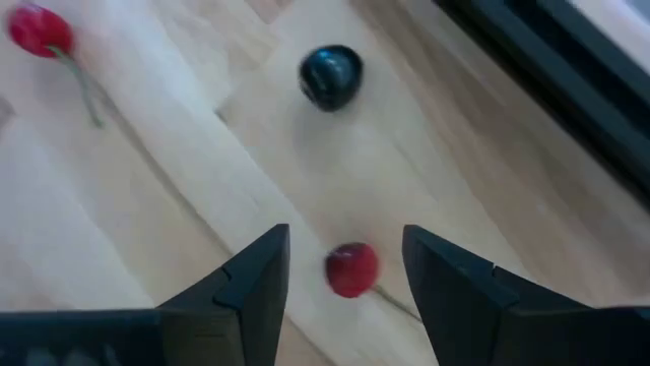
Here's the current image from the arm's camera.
Input: I'm trying to aim at the dark berry — tell me the sideways and up/down shift.
Output: Left: 0.8 centimetres; up: 5.0 centimetres
Input: fingertips—the small red cherry distance?
Output: 2.2 centimetres
Input: Given the gripper's current pointing direction, how far ahead of the fingertips is the dark berry?
Output: 3.0 centimetres
